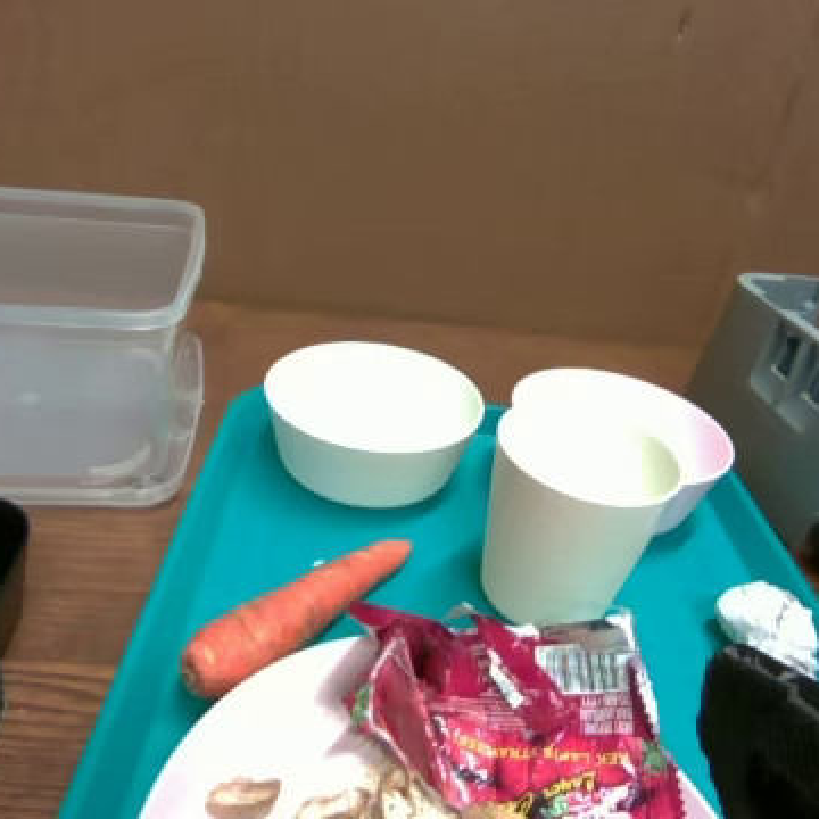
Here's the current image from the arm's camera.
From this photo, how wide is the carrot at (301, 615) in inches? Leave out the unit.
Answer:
0.9
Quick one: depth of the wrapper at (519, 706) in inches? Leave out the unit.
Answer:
10.2
